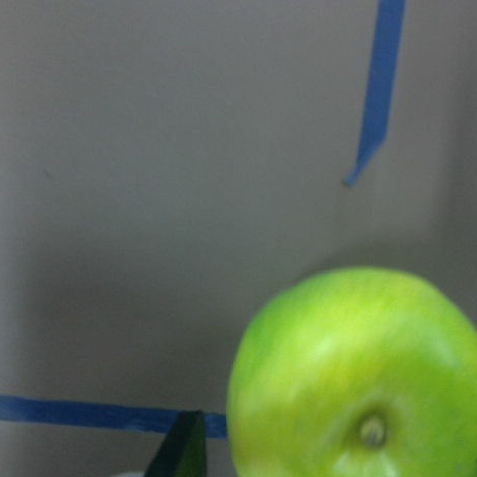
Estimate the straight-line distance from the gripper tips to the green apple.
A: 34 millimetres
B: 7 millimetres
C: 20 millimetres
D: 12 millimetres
A
